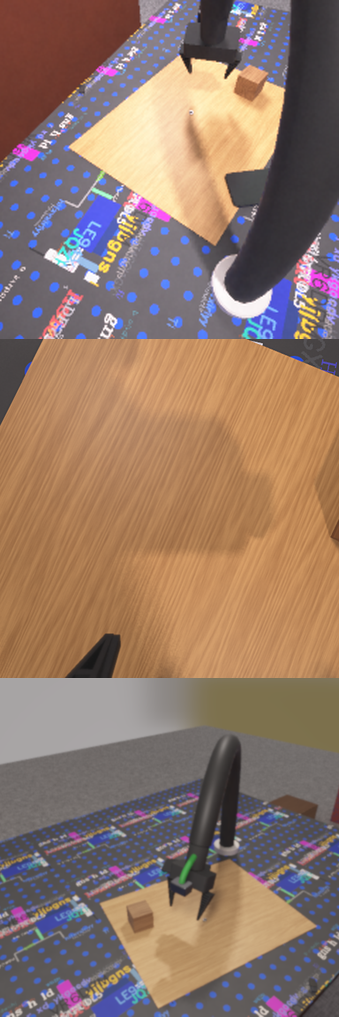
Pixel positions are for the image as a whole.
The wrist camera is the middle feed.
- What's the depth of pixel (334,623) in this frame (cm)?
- 15.8 centimetres
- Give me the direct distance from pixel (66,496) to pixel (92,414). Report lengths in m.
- 0.052 metres
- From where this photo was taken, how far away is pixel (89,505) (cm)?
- 16.8 centimetres
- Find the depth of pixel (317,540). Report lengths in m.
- 0.162 metres
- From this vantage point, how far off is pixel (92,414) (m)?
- 0.172 metres
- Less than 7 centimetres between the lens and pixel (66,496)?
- No
